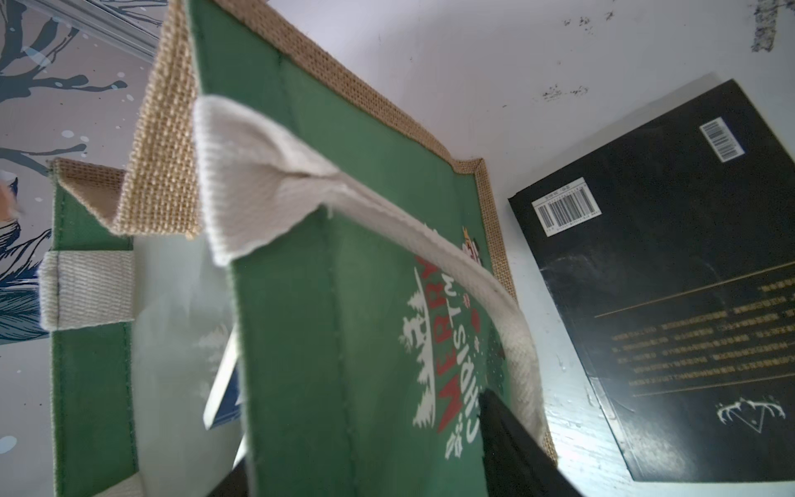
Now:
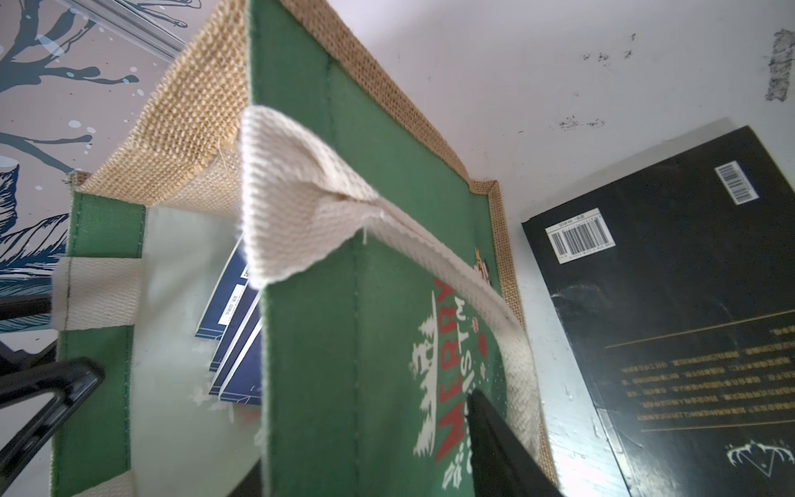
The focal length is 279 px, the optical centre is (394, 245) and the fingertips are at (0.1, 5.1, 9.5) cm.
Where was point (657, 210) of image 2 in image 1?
[642, 174]
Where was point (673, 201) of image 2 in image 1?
[657, 163]
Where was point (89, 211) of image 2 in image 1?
[73, 200]
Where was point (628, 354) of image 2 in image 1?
[618, 322]
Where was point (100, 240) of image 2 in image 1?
[88, 232]
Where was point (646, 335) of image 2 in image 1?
[635, 301]
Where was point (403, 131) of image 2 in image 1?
[370, 117]
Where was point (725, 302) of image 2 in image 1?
[712, 263]
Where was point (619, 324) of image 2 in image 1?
[608, 292]
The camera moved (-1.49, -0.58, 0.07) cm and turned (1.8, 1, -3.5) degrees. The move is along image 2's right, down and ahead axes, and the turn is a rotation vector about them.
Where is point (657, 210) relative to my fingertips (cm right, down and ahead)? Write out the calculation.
In image 1: (642, 174)
Lens distortion: small
With the camera's turn undone = (642, 174) rotated by (-1.8, -1, 3.5) degrees = (635, 199)
Shift in x = 635 − 657 = -22 px
Pixels from centre = 635 − 394 = 241 px
Depth = (focal length × move right − pixels from centre × move ahead) ÷ shift = (279 × (-1.49) − 241 × 0.07) ÷ (-22) = (-415.71 − 16.87) ÷ (-22) = -432.58 ÷ (-22) = 19.7 cm
Right of the camera ≈ 18.6 cm
Down from the camera ≈ -2.3 cm
From the fingertips = (right, down, depth) − fingertips = (18.6, -2.3, 19.7) − (0.1, 5.1, 9.5) = (18.5, -7.4, 10.2) cm
Between the fingers? no
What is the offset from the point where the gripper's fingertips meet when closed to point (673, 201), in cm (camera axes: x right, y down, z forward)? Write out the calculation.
In image 1: (657, 163)
Lens distortion: small
With the camera's turn undone = (657, 163) rotated by (-1.8, -1, 3.5) degrees = (650, 189)
Shift in x = 650 − 673 = -23 px
Pixels from centre = 650 − 394 = 256 px
Depth = (focal length × move right − pixels from centre × move ahead) ÷ shift = (279 × (-1.49) − 256 × 0.07) ÷ (-23) = (-415.71 − 17.92) ÷ (-23) = -433.63 ÷ (-23) = 18.9 cm
Right of the camera ≈ 18.9 cm
Down from the camera ≈ -2.8 cm
From the fingertips = (right, down, depth) − fingertips = (18.9, -2.8, 18.9) − (0.1, 5.1, 9.5) = (18.8, -7.9, 9.4) cm
Between the fingers? no
